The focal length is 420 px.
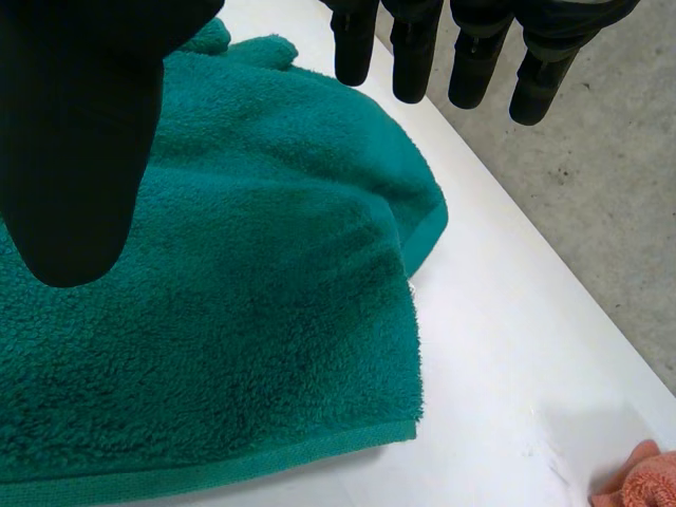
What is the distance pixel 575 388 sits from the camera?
36.2 cm

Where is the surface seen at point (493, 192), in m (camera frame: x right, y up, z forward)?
(0.230, 0.083, 0.598)

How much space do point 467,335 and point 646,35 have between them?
0.467 m

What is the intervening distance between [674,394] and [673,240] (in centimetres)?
20.2

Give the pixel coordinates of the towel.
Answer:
(233, 318)

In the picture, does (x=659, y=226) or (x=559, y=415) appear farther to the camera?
(x=659, y=226)

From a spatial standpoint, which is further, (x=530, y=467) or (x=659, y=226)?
(x=659, y=226)

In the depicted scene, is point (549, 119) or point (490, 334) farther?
point (549, 119)

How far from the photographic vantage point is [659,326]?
537 mm

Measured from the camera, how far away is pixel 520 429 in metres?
0.281

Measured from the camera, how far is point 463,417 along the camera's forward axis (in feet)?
0.835

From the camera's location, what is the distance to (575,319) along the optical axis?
1.561 ft

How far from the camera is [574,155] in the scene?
0.571m

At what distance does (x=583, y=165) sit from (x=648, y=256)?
144mm

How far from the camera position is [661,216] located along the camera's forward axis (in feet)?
1.706

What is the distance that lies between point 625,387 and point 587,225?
22.9 cm

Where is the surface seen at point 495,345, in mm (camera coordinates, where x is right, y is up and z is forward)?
(128, -76, 329)

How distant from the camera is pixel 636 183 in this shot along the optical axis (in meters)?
0.532
